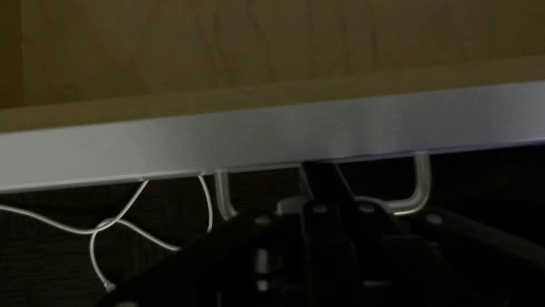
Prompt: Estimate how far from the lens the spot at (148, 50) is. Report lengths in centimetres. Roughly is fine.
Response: 24 centimetres

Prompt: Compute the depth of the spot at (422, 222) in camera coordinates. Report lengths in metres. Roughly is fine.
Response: 0.12 metres

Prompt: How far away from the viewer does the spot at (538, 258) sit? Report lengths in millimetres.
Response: 107 millimetres

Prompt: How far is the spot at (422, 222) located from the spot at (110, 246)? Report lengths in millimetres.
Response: 936 millimetres

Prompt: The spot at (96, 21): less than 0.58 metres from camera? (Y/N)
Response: Y

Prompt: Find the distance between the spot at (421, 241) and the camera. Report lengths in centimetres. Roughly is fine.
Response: 11 centimetres

